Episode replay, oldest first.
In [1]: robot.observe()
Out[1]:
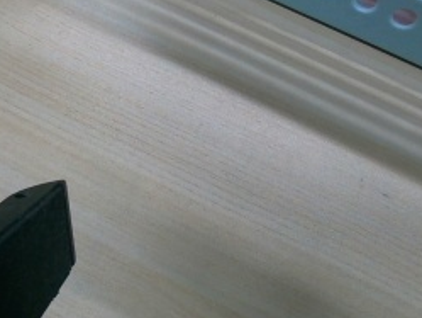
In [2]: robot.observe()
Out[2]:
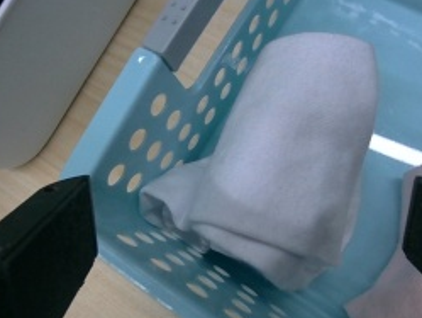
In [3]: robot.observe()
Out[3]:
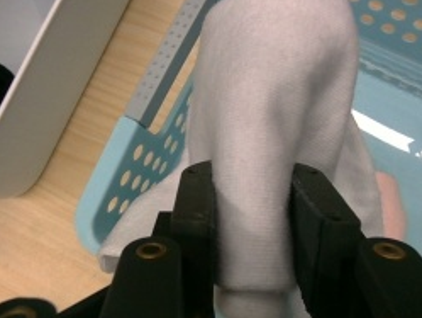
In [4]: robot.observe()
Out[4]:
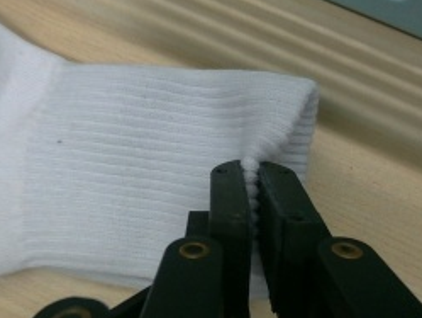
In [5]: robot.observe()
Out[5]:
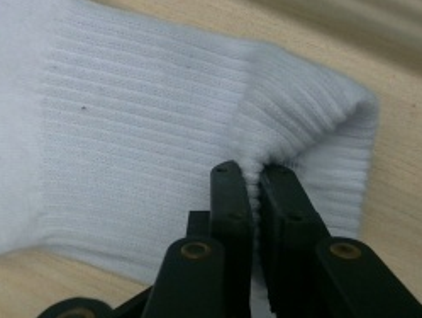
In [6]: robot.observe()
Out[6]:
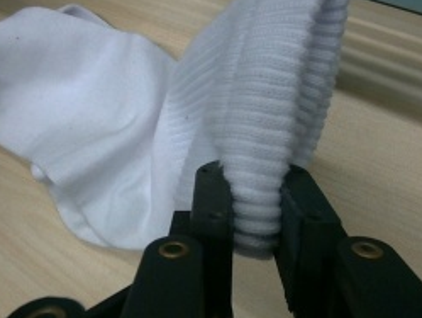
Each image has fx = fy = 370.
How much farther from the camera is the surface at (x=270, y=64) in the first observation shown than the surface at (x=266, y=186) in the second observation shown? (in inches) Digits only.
1.2
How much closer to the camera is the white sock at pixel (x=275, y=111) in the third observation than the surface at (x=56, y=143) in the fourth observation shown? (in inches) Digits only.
1.5
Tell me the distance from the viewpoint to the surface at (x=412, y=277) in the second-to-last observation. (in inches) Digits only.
4.4
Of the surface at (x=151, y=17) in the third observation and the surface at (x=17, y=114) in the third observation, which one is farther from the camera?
surface at (x=151, y=17) in the third observation
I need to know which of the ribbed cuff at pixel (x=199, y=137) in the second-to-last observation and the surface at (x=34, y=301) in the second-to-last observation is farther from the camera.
surface at (x=34, y=301) in the second-to-last observation
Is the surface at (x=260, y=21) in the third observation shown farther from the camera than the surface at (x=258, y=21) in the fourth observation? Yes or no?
no
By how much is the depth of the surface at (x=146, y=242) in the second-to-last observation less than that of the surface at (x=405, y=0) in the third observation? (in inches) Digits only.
4.5
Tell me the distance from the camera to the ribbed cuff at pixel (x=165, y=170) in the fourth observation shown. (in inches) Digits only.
4.6
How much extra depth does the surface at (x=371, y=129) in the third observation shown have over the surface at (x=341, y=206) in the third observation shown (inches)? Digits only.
6.9
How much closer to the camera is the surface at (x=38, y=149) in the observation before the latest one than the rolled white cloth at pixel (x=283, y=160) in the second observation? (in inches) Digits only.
1.1
